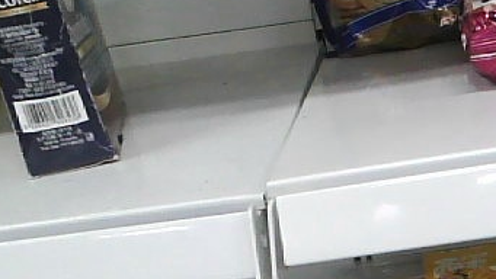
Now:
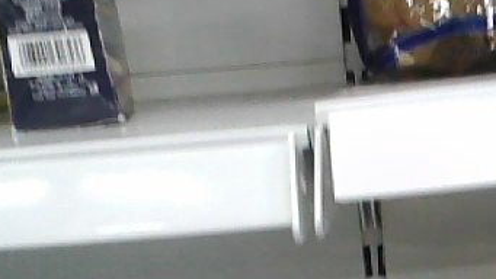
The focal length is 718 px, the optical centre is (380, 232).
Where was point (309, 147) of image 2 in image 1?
[265, 212]
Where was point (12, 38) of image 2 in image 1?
[17, 102]
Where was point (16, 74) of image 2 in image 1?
[24, 130]
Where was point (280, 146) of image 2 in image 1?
[241, 216]
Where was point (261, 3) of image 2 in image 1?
out of view
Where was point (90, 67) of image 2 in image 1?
[84, 119]
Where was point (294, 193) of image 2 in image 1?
[254, 249]
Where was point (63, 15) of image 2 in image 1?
[56, 80]
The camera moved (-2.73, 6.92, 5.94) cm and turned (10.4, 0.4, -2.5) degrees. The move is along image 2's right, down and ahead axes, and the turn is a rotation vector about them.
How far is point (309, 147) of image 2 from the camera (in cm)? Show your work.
In image 1: (265, 212)
Lens distortion: small
Corrected for the turn = (265, 212) rotated by (-10.4, -0.4, 2.5) degrees = (257, 338)
Shift in y = 338 - 147 = 191 px
Pixels from centre = 338 - 232 = 106 px
Depth = (focal length · move down - pixels from centre · move ahead) / shift = (718 · 6.92 - 106 · 5.94) / 191 = (4968.56 - 629.64) / 191 = 4338.92 / 191 = 22.7 cm
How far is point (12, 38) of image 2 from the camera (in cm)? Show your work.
In image 1: (17, 102)
Lens distortion: small
Corrected for the turn = (17, 102) rotated by (-10.4, -0.4, 2.5) degrees = (20, 218)
Shift in y = 218 - 38 = 180 px
Pixels from centre = 218 - 232 = -14 px
Depth = (focal length · move down - pixels from centre · move ahead) / shift = (718 · 6.92 - (-14) · 5.94) / 180 = (4968.56 - (-83.16)) / 180 = 5051.72 / 180 = 28.1 cm
